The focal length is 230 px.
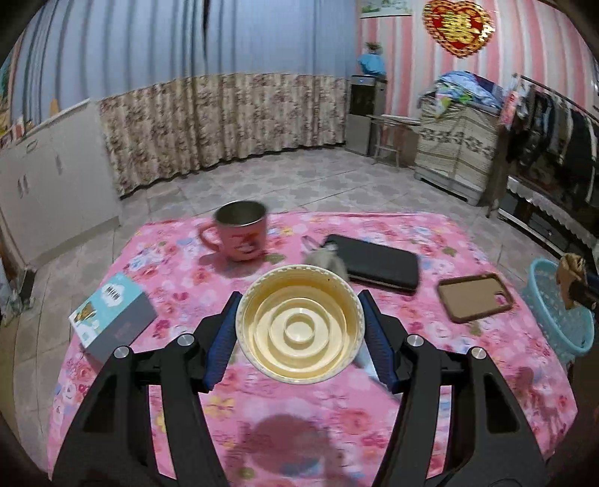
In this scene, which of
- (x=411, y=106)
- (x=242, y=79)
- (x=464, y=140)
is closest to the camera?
(x=464, y=140)

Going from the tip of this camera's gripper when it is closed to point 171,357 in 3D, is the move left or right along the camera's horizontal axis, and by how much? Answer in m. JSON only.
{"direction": "left", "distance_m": 0.041}

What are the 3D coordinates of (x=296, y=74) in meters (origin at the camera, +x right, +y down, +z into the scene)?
(-0.036, -1.799, 2.089)

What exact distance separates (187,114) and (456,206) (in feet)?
8.083

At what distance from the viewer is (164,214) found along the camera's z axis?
139.7 centimetres

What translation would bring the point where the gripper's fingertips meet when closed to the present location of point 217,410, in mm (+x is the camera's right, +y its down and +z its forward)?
(-75, 123, 29)

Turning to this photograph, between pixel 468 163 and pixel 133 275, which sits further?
pixel 468 163

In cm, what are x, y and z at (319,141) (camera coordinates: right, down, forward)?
(25.0, -121.2, 272.8)

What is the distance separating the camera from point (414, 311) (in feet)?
0.848

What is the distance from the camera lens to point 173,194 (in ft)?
5.412

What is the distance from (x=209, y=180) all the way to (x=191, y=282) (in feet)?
5.896

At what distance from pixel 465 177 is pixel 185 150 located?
2.554m

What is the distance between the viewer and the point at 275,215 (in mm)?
444

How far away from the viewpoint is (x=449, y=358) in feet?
0.198

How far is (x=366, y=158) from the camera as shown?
2518 millimetres

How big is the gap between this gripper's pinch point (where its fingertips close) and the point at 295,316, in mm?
24

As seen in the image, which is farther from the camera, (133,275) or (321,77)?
(321,77)

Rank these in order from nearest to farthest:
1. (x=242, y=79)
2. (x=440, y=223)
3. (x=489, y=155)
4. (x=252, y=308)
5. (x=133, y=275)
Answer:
(x=252, y=308), (x=133, y=275), (x=440, y=223), (x=489, y=155), (x=242, y=79)

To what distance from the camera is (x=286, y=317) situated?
10.6cm

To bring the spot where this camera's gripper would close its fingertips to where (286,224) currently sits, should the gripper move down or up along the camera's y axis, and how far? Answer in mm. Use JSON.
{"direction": "up", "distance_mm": 60}

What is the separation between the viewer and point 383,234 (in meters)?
0.394

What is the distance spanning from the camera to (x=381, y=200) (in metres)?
1.605

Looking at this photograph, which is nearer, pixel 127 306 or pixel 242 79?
pixel 127 306

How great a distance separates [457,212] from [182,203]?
2106 mm

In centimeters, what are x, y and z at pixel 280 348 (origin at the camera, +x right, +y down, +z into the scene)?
(-0.8, 4.9, 9.6)

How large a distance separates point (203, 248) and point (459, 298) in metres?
0.402

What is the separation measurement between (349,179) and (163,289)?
1.841 metres
